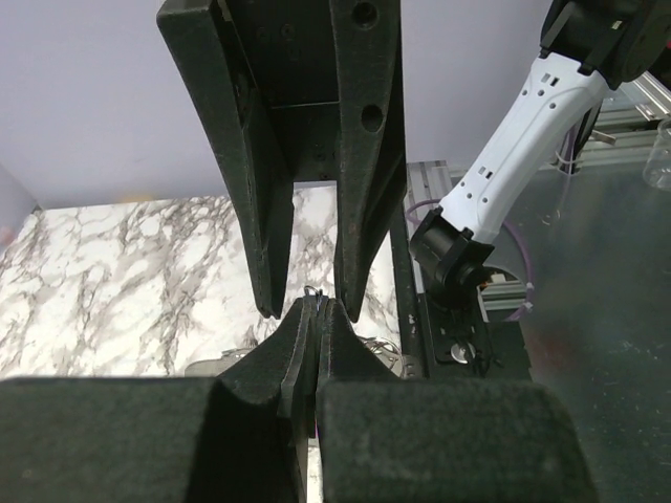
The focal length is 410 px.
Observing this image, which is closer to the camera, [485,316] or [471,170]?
[471,170]

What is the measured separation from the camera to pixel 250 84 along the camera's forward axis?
0.517 feet

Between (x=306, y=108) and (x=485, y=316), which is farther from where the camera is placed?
(x=485, y=316)

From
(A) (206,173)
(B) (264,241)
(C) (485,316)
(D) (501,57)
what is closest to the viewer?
(B) (264,241)

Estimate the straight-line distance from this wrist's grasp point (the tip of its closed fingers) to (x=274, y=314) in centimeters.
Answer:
3.7

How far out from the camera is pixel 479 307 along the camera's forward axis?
1.831ft

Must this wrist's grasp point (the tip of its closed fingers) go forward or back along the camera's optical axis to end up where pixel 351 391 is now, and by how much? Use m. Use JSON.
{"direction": "back", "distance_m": 0.115}

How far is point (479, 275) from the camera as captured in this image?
1.561 ft

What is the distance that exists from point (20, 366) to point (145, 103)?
0.448 m

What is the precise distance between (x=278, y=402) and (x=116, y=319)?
65.0cm

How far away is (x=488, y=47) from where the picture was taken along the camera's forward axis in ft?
2.040

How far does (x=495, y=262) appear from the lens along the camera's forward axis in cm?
61.6

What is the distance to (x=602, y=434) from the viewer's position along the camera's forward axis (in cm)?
44.5

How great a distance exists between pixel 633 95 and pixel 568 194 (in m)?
0.373

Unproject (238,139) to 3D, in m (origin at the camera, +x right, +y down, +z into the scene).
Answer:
(-0.038, -0.044, 0.156)

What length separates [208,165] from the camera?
2.558ft

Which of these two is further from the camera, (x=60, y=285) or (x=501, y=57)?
(x=60, y=285)

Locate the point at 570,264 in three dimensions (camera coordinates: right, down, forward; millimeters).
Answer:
(339, 12, 596)

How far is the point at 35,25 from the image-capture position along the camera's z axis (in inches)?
23.38

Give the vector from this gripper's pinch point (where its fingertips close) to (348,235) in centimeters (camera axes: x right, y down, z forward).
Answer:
(1.0, -2.7, 1.0)

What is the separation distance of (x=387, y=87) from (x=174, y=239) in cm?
66.1

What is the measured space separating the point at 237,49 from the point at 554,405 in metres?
0.155

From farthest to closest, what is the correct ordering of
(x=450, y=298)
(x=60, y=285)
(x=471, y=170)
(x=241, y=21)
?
(x=60, y=285), (x=450, y=298), (x=471, y=170), (x=241, y=21)

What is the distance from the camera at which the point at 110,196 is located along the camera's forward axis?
2.749ft

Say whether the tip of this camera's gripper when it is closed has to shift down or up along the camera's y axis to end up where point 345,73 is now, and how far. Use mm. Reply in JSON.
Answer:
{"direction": "up", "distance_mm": 80}

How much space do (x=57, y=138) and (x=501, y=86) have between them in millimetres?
782

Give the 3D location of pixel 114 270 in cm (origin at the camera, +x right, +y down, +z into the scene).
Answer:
(-37.8, 2.4, 68.9)
